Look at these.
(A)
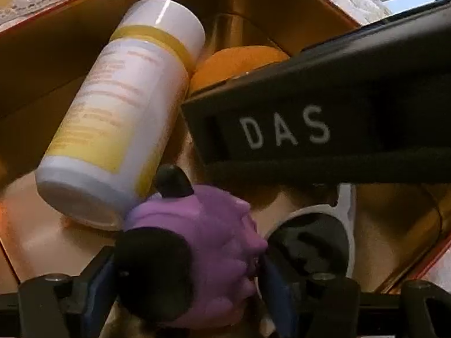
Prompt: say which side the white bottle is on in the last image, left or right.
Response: left

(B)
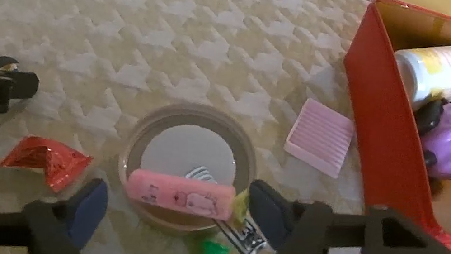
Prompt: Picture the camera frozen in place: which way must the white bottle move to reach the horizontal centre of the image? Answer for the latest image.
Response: left

